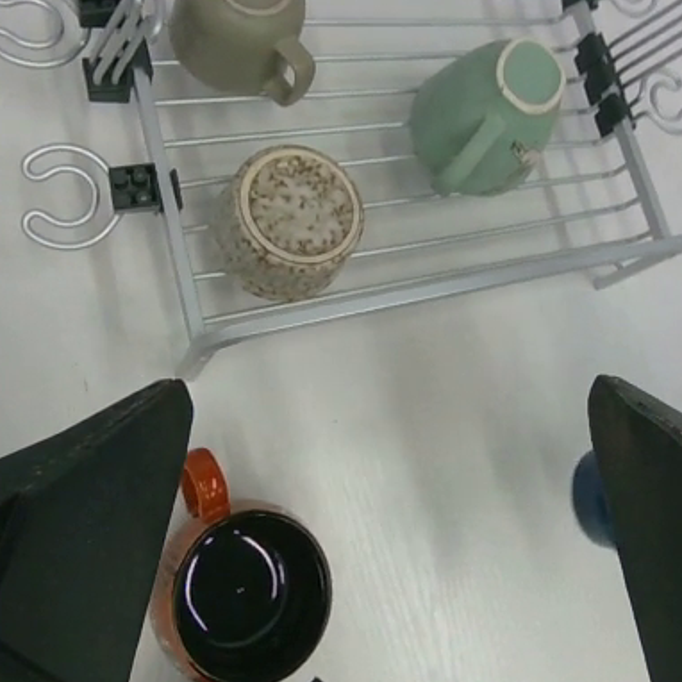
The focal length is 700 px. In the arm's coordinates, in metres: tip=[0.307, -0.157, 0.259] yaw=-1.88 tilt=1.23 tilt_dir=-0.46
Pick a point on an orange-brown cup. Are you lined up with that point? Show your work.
Orange-brown cup: at (240, 593)
Going straight down, the gripper lands at: (230, 474)
Offset right in the image ≈ 0.016 m
Offset up in the image ≈ -0.053 m
Image right, in the arm's axes = (cos(yaw), sin(yaw)) = (cos(-1.88), sin(-1.88)) = (-0.304, -0.953)
Image up, in the arm's axes = (-sin(yaw), cos(yaw)) = (0.953, -0.304)
Move = offset right × image right + offset up × image up = 0.016 × (-0.304, -0.953) + (-0.053) × (0.953, -0.304) = (-0.055, 0.001) m
New position = tip + move = (0.307, -0.157) + (-0.055, 0.001) = (0.252, -0.156) m
Length of the move = √((-0.055)² + 0.001²) = 0.055 m
Lined up (within 0.02 m)? 0.055 ≥ 0.02, so no
